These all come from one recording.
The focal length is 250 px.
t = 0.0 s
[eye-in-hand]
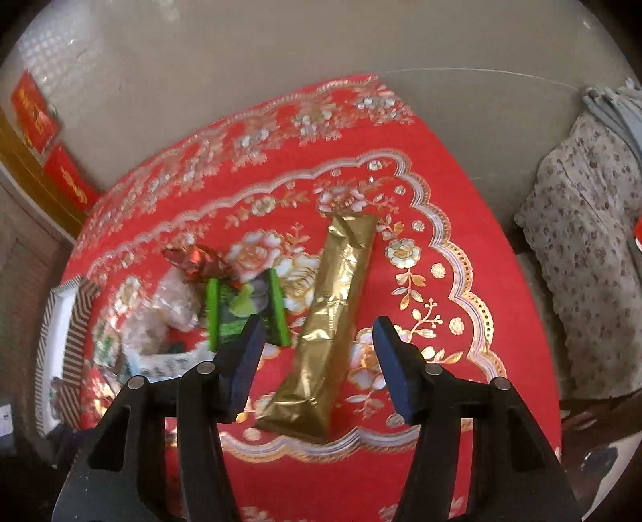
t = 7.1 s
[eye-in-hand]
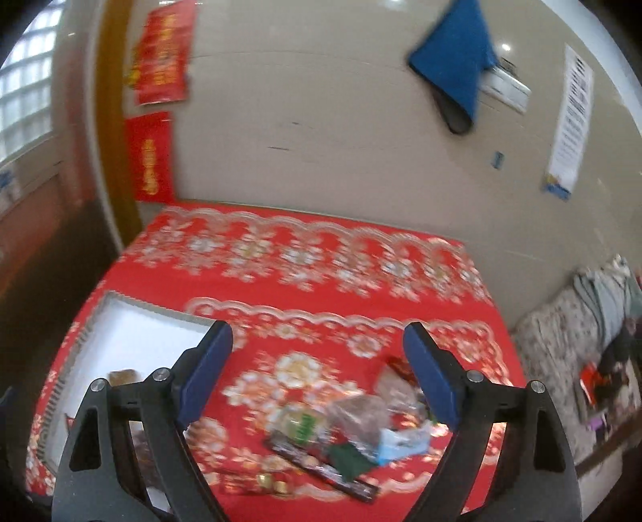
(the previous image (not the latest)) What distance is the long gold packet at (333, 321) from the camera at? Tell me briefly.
I'd say 15.0 cm.
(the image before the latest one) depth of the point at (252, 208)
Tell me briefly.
It's 26.2 cm away.
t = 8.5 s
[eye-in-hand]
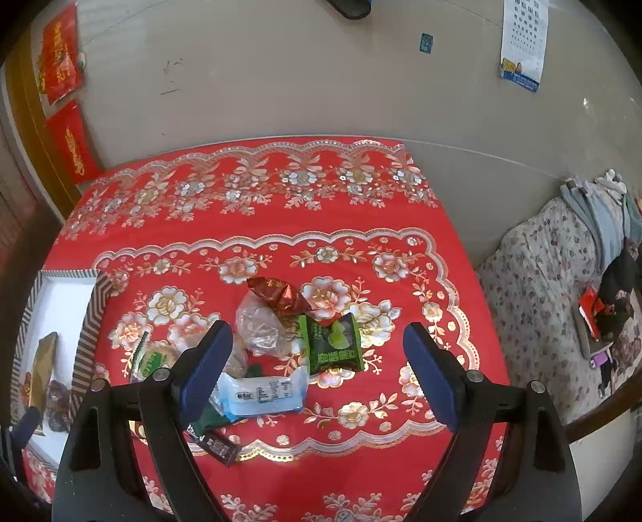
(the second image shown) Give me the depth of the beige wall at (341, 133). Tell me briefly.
It's roughly 49.7 cm from the lens.
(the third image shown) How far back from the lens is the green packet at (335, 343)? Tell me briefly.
It's 23.0 cm away.
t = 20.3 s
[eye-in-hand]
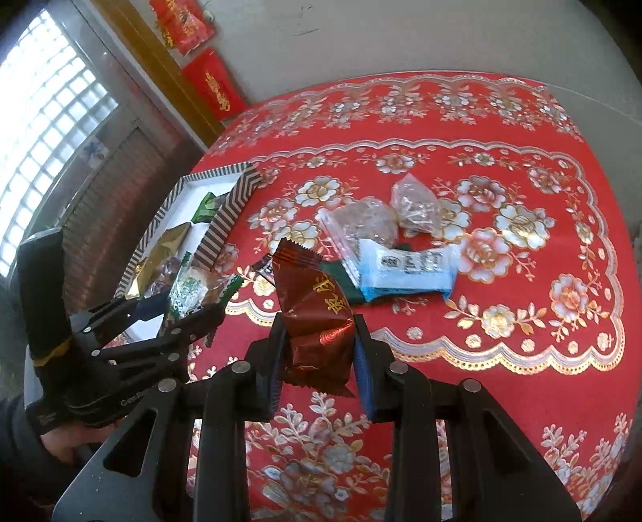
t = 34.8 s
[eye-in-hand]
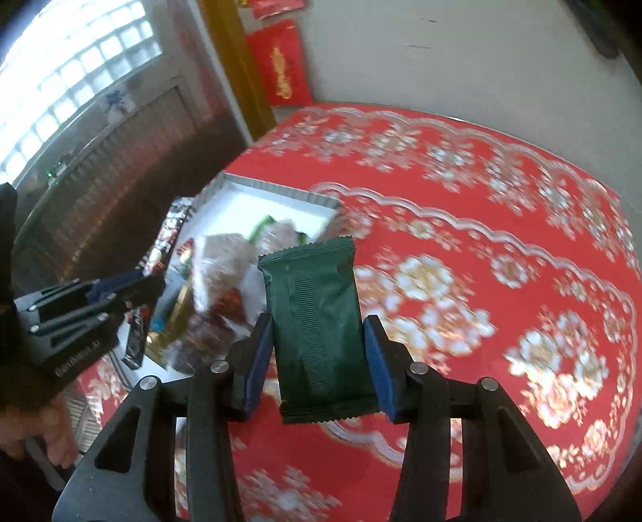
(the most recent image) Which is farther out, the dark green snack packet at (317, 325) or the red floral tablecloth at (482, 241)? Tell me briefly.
That would be the red floral tablecloth.
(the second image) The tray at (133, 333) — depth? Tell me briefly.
About 29.0 cm from the camera.
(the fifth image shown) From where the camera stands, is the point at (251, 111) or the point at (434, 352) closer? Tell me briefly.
Going with the point at (434, 352).
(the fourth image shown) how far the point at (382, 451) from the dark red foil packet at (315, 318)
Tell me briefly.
It's about 14.2 cm.
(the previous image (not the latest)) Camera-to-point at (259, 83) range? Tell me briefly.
It's 57.4 cm away.
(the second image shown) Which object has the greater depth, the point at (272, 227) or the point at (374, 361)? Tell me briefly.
The point at (272, 227) is more distant.
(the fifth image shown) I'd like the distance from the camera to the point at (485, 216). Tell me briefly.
Close to 27.8 cm.
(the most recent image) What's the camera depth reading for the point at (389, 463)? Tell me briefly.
Close to 15.9 cm.
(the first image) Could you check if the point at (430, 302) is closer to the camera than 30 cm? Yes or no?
yes
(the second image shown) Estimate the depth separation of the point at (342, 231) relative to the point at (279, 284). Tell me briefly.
The point at (342, 231) is farther by 15.3 cm.
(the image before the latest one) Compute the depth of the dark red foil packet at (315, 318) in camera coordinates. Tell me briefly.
Depth: 9.8 cm.
